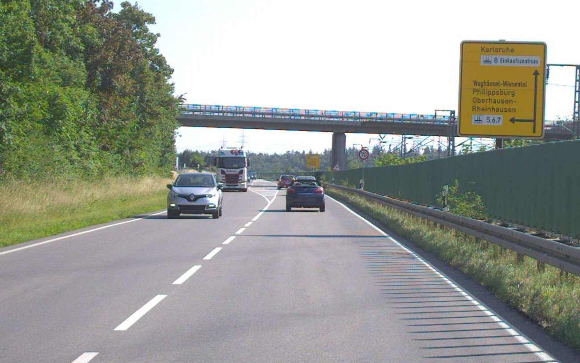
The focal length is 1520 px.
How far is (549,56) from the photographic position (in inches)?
1554

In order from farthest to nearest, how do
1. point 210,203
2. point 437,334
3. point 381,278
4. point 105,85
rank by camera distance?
point 105,85 → point 210,203 → point 381,278 → point 437,334

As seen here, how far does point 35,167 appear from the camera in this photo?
54069 millimetres

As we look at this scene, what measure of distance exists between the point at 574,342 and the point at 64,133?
48.0 metres

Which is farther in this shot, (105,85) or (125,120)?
(125,120)

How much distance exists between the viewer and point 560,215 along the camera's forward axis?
20.3 metres

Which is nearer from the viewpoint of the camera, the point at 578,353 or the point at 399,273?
the point at 578,353

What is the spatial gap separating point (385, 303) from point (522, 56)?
2294cm

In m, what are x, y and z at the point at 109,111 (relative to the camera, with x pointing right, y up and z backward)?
(-8.06, 3.12, -68.14)

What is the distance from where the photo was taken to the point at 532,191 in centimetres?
2330

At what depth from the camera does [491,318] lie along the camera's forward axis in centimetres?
1615

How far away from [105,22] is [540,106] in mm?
38900

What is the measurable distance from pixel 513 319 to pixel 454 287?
4.15 metres

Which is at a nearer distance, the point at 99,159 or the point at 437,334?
the point at 437,334

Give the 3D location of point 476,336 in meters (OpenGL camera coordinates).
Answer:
(1.78, -1.46, -14.42)

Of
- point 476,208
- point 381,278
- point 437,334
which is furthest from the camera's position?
point 476,208

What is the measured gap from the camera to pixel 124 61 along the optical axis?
7560cm

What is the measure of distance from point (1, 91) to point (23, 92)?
1666 mm

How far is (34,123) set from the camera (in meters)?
54.8

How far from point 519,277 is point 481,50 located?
19372 mm

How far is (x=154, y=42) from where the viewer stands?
254ft

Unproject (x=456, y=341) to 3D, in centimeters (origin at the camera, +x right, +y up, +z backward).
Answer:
(153, -146, -1391)

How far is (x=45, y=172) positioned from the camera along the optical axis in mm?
56579
